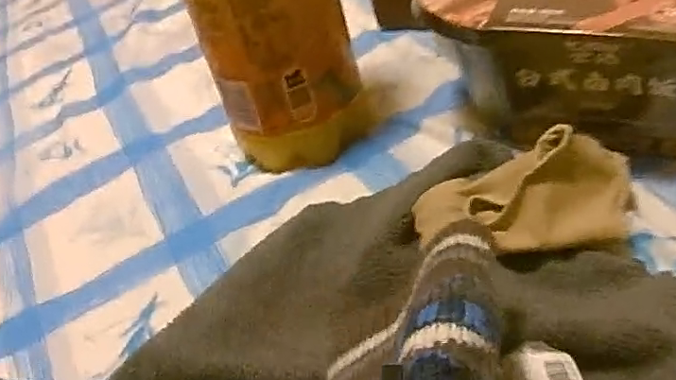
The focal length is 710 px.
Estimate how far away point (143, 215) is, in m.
0.40
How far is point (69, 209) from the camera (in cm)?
42.2
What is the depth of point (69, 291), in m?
0.36
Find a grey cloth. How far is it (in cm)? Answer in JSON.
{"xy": [245, 356], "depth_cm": 28.9}
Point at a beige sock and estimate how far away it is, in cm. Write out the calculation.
Position in the image: (565, 195)
Edges: (415, 203), (629, 179)
Apparent size = √((629 - 415)² + (203 - 179)²) = 215 px
Physical size ≈ 10.0 cm
Depth = focal length × physical size / apparent size = 710 × 10.0 / 215 = 33.0 cm
